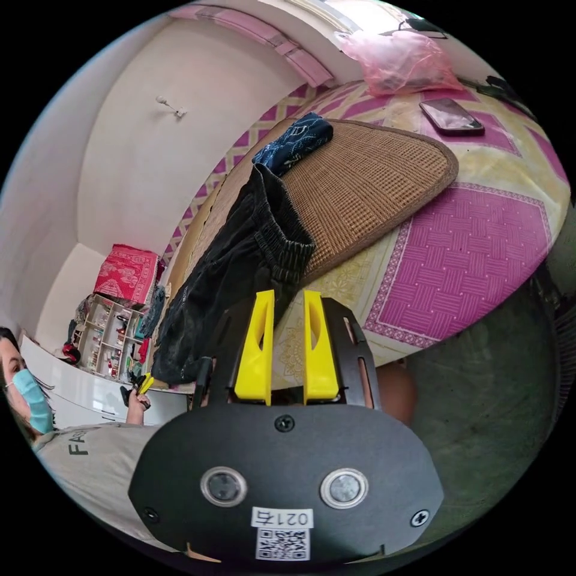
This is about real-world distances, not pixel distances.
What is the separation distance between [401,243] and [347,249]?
83mm

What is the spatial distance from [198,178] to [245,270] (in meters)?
2.69

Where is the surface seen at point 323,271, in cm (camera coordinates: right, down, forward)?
(5.6, -4.1, 27.6)

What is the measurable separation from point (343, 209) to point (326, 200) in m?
0.07

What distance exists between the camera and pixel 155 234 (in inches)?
101.71

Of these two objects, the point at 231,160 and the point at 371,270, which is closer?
the point at 371,270

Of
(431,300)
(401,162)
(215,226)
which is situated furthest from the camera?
(215,226)

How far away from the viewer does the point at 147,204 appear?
207.1 cm

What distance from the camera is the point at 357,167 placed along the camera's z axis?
30.2cm

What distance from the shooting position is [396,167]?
22.8 cm

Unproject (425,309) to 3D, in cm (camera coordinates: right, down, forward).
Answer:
(16.2, 1.6, 16.5)

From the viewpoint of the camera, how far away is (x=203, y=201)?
90.76 inches

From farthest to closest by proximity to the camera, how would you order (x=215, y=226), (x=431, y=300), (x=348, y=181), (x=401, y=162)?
(x=215, y=226), (x=348, y=181), (x=401, y=162), (x=431, y=300)

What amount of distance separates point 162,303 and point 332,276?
1.51 metres

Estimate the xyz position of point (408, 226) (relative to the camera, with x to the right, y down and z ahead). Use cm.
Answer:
(17.4, -10.2, 20.3)

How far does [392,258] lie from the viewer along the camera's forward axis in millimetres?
208

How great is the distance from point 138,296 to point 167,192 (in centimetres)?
197.4

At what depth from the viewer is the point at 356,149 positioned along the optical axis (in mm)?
326

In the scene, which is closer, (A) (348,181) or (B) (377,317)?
(B) (377,317)

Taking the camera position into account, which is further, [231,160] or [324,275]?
[231,160]

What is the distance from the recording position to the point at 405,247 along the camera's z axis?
20.0 centimetres

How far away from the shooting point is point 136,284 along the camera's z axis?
2.53m

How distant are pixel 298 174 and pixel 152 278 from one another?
3.62 m
